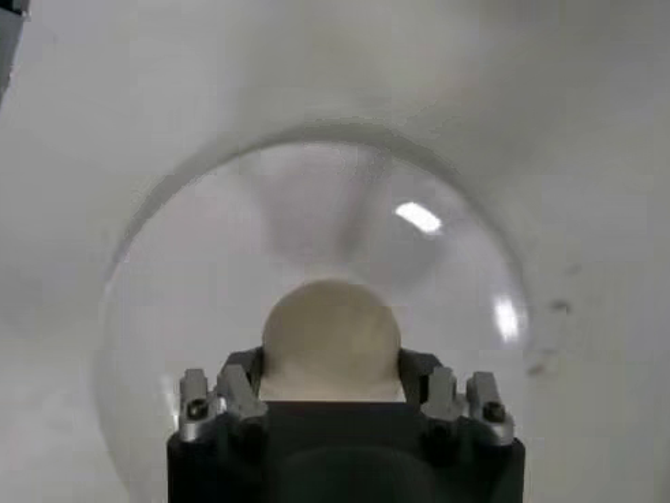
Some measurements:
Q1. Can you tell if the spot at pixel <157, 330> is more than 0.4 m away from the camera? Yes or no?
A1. No.

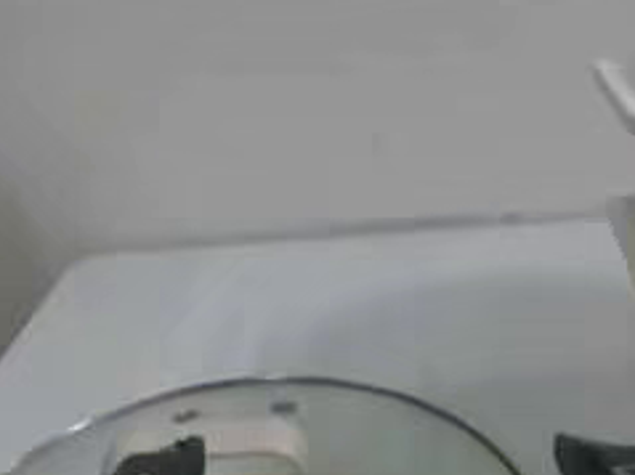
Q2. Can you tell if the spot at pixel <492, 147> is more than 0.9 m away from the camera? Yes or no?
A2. No.

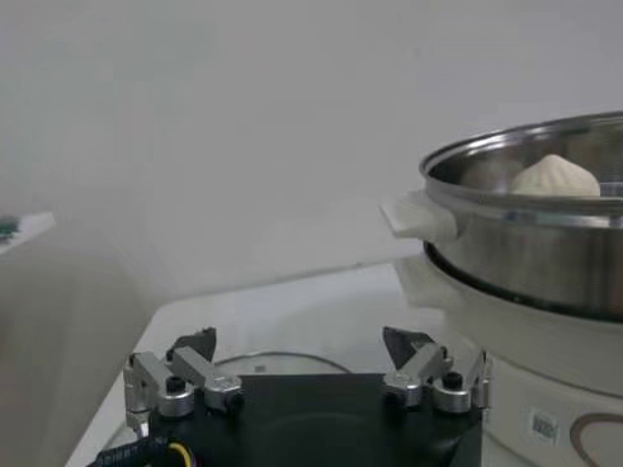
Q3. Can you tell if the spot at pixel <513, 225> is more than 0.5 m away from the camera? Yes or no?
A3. No.

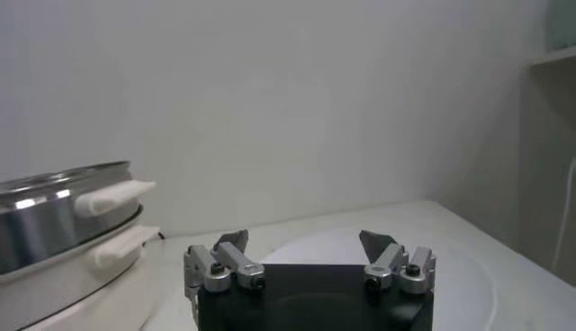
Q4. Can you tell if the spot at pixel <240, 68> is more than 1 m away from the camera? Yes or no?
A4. No.

